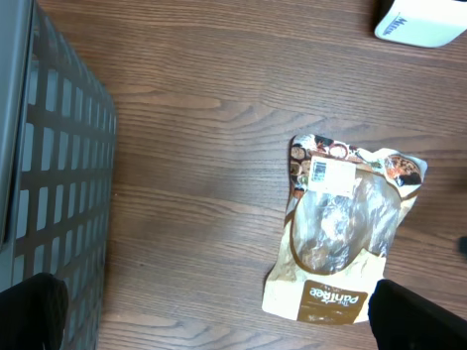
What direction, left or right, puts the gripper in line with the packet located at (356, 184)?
Right

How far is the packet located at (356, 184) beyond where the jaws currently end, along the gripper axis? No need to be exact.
28 cm

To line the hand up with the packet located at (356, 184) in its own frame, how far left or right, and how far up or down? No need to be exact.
Right: 17 cm / down: 11 cm

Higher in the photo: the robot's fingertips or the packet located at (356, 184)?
The packet located at (356, 184)

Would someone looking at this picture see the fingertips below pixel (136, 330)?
No

